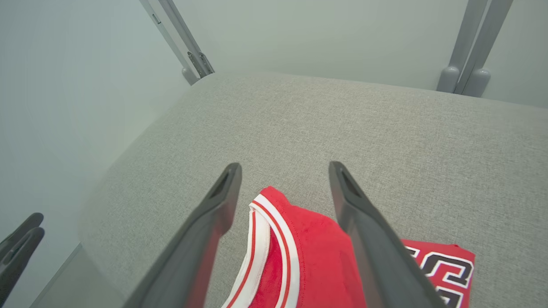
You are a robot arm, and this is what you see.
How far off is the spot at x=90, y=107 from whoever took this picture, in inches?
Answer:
27.3 in
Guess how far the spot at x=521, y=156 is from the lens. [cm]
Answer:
24.4 cm
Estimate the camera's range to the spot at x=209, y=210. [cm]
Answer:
7.8 cm
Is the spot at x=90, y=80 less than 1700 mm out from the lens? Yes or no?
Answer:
yes
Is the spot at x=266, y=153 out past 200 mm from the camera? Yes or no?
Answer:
yes
